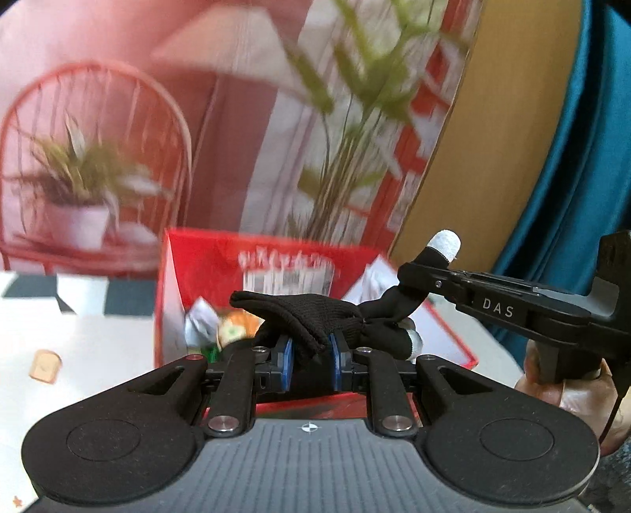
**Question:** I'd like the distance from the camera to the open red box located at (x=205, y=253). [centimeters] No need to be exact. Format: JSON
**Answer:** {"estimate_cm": 33}

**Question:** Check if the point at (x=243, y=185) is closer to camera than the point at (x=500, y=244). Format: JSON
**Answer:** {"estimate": true}

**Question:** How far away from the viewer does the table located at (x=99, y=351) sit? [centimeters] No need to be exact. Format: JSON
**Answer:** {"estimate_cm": 27}

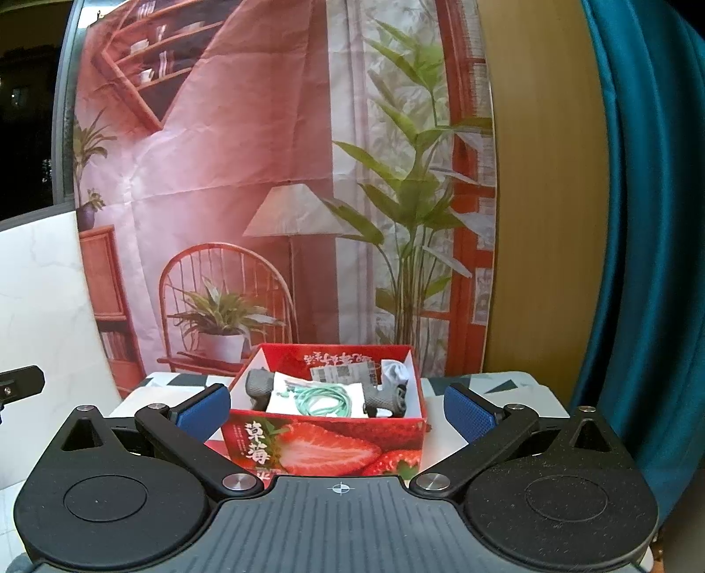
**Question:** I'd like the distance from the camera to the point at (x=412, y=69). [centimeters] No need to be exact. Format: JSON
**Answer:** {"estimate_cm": 62}

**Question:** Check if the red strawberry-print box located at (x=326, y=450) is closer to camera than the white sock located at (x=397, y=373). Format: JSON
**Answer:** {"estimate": true}

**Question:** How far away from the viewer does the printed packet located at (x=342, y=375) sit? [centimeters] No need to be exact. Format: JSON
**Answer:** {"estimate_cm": 66}

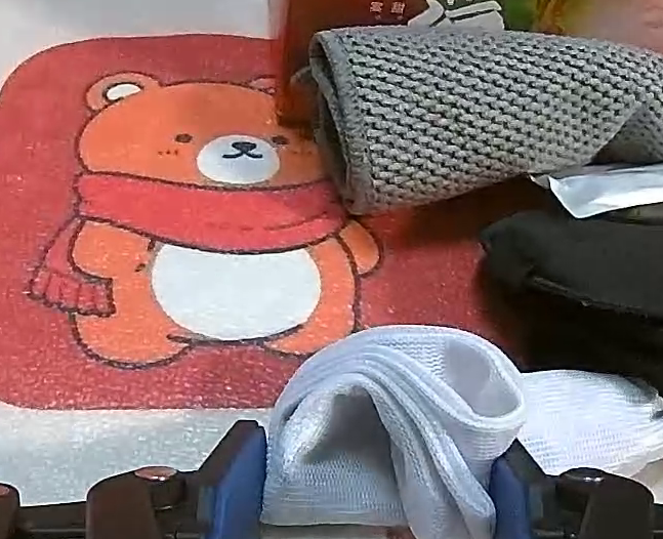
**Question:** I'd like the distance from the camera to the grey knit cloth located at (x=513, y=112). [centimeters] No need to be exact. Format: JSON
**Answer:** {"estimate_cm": 21}

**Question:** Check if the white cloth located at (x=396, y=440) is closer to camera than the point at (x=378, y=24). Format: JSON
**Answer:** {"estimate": true}

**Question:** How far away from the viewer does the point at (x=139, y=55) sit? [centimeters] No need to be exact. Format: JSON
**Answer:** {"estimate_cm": 28}

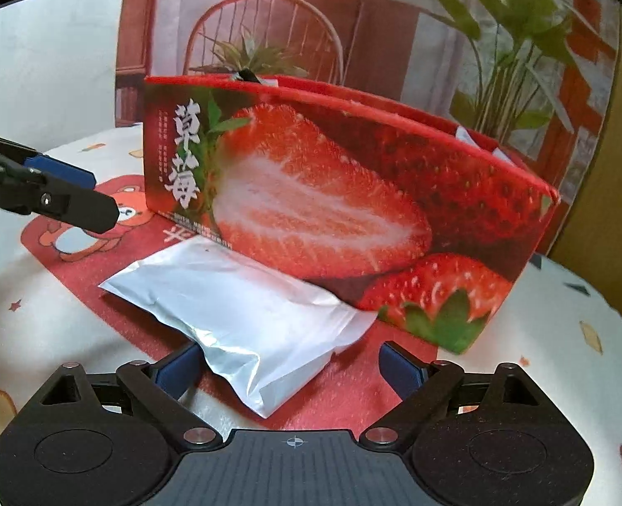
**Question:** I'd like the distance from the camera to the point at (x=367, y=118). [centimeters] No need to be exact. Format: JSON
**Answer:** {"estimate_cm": 15}

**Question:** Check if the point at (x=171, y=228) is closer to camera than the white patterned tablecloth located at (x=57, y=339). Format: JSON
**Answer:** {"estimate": false}

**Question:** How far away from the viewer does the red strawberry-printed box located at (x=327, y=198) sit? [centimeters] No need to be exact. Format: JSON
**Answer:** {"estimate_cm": 19}

